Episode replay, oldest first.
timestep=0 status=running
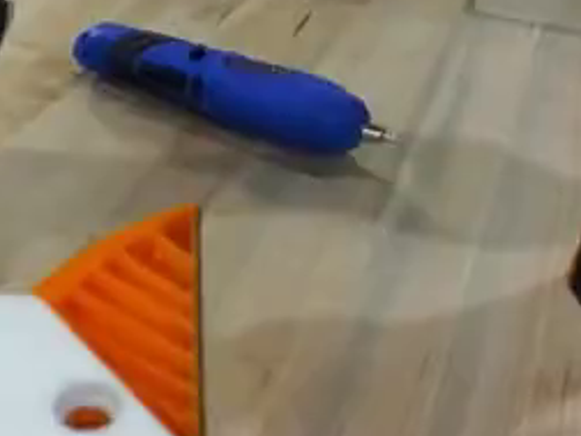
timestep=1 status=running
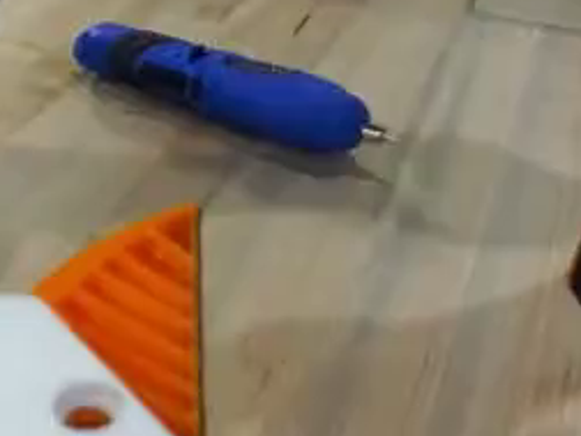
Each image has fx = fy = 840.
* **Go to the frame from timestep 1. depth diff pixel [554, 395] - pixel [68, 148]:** -10.5 cm
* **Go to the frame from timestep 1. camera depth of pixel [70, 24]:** 63.8 cm
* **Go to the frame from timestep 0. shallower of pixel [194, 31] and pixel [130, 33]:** pixel [130, 33]
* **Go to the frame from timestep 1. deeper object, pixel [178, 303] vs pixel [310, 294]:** pixel [310, 294]
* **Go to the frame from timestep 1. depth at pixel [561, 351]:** 42.2 cm
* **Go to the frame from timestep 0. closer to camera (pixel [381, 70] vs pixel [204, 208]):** pixel [204, 208]
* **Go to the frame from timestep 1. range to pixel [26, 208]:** 45.0 cm
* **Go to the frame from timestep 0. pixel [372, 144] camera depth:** 55.3 cm
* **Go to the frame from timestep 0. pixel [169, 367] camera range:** 14.8 cm
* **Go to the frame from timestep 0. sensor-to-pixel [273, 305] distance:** 41.8 cm
